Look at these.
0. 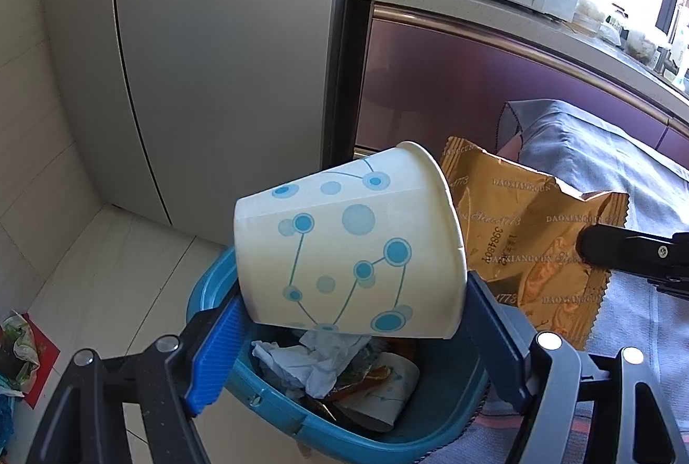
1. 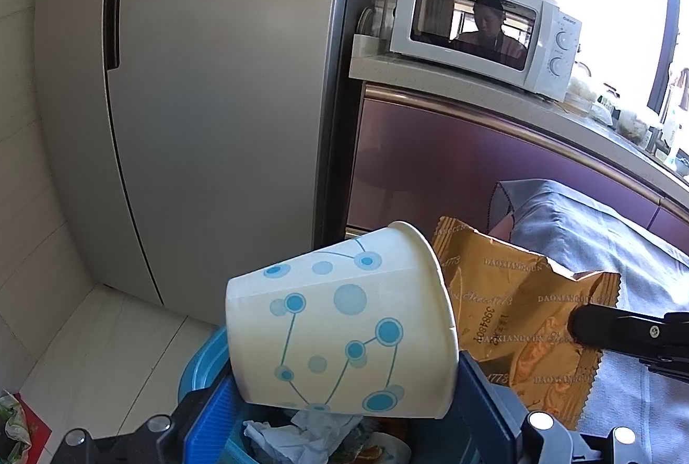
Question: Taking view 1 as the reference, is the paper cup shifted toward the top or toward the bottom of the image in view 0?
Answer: toward the top

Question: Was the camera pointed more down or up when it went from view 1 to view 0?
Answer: down

